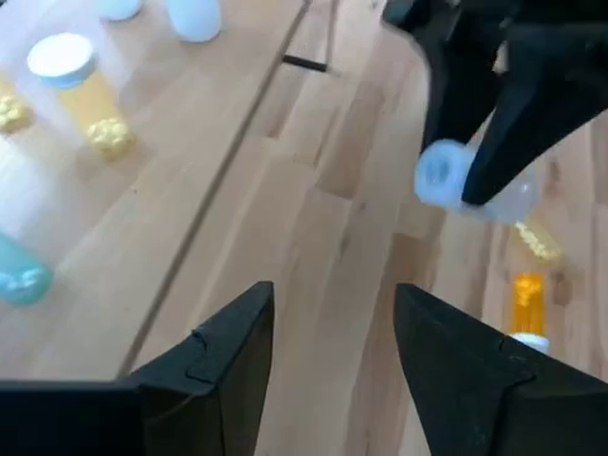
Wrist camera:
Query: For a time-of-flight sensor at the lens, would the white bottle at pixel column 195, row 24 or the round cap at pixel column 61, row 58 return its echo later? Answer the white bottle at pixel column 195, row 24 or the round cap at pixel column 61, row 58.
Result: the white bottle
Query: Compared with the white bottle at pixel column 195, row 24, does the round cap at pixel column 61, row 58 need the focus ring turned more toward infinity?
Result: no
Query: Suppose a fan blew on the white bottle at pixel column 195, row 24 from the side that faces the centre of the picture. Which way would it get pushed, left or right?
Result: left
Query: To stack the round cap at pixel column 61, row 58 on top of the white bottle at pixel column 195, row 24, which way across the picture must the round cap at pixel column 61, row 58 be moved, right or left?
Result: right
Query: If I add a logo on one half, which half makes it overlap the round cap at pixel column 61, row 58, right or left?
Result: left
